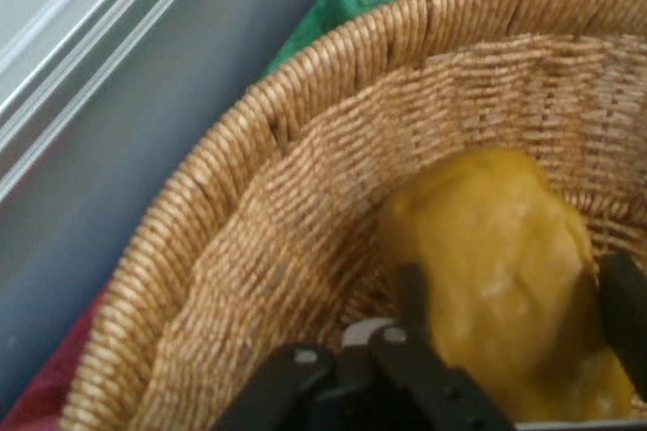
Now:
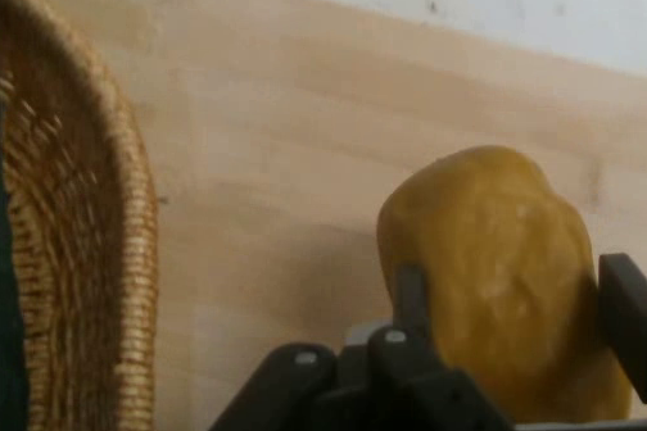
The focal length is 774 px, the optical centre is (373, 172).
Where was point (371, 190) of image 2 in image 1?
out of view
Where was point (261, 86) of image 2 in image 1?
out of view
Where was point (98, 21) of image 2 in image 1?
out of view
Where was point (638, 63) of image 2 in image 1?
out of view
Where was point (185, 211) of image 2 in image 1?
out of view
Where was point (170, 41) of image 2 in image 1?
out of view
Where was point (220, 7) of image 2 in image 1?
out of view
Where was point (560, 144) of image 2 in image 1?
out of view
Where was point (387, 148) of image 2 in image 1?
out of view
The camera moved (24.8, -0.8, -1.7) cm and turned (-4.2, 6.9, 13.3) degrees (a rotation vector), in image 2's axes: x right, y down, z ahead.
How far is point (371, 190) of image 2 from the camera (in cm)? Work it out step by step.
Match in image 1: out of view, so can't triangulate
Depth ~ 30.2 cm
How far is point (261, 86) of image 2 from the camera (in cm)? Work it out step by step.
Match in image 1: out of view, so can't triangulate
Depth ~ 31.5 cm
